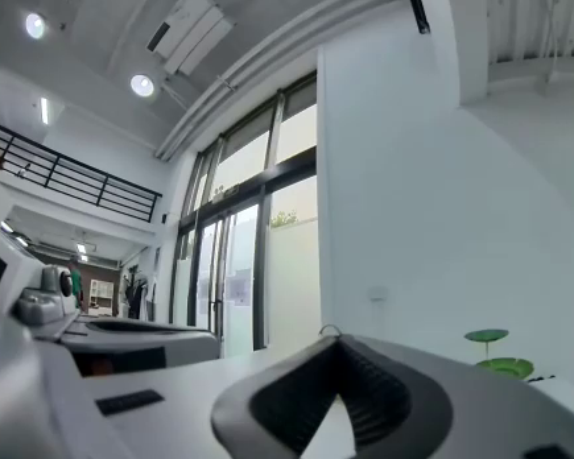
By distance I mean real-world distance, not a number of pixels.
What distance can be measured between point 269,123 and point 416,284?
3.20 metres

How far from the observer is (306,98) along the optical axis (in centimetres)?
279.3

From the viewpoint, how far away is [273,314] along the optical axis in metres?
1.93

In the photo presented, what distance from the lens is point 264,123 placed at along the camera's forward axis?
3258mm

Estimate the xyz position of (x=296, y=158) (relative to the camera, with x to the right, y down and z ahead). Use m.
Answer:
(0.083, -0.792, 2.194)

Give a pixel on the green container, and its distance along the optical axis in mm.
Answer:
(504, 367), 306 mm

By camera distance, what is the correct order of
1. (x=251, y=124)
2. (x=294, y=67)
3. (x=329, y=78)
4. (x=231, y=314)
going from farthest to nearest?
(x=251, y=124) → (x=294, y=67) → (x=231, y=314) → (x=329, y=78)

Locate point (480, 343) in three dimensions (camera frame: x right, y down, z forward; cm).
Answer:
(88.5, 56.2, 57.1)

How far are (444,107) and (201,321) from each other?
3.68m

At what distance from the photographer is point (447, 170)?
897 millimetres

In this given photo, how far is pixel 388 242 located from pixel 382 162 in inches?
22.29

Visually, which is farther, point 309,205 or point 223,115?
point 223,115

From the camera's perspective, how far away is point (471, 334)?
1.623 feet

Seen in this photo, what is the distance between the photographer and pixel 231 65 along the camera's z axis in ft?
10.89

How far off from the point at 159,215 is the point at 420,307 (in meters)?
5.40

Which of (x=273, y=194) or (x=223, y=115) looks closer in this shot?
(x=273, y=194)

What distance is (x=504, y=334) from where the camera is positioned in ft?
1.23

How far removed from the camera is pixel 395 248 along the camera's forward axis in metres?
1.01
